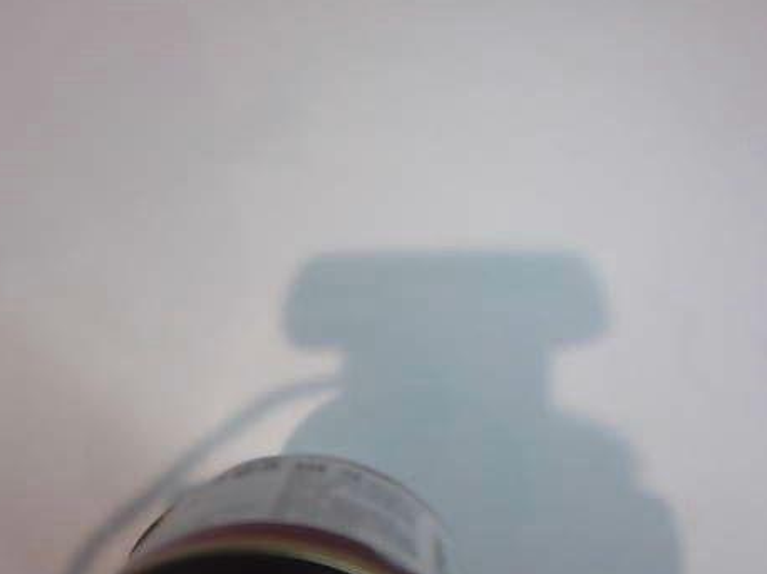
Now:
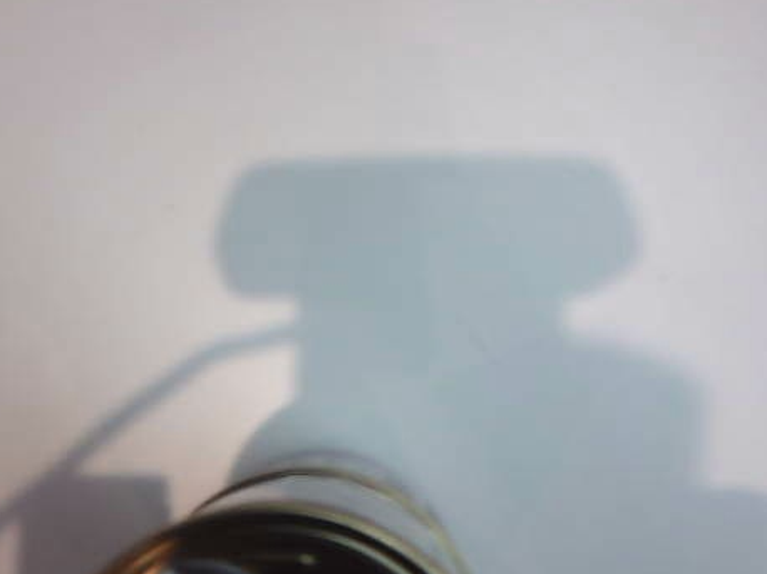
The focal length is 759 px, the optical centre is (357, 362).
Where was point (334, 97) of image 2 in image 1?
[236, 234]
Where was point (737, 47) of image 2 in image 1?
[517, 170]
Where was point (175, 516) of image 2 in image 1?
[143, 555]
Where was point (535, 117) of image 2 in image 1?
[380, 234]
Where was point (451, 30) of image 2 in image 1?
[315, 179]
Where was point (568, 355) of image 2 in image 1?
[424, 401]
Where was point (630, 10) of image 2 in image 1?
[439, 153]
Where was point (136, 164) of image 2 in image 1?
[97, 297]
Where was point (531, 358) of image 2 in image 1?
[397, 406]
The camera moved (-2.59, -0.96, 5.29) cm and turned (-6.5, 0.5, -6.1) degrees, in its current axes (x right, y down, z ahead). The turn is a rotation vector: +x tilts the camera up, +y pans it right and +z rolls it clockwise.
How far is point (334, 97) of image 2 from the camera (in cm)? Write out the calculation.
Same point in image 1: (236, 234)
Lens distortion: small
Without the rotation = (236, 234) rotated by (6.5, -0.5, 6.1) degrees = (245, 130)
Shift in x = 245 - 334 = -89 px
Pixels from centre = 245 - 357 = -112 px
Depth = (focal length · move right - pixels from centre · move ahead) / shift = (759 · (-2.59) - (-112) · 5.29) / (-89) = (-1965.81 - (-592.48)) / (-89) = -1373.33 / (-89) = 15.4 cm
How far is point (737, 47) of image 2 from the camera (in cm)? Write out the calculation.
Same point in image 1: (517, 170)
Lens distortion: small
Without the rotation = (517, 170) rotated by (6.5, -0.5, 6.1) degrees = (540, 95)
Shift in x = 540 - 737 = -197 px
Pixels from centre = 540 - 357 = 183 px
Depth = (focal length · move right - pixels from centre · move ahead) / shift = (759 · (-2.59) - 183 · 5.29) / (-197) = (-1965.81 - 968.07) / (-197) = -2933.88 / (-197) = 14.9 cm
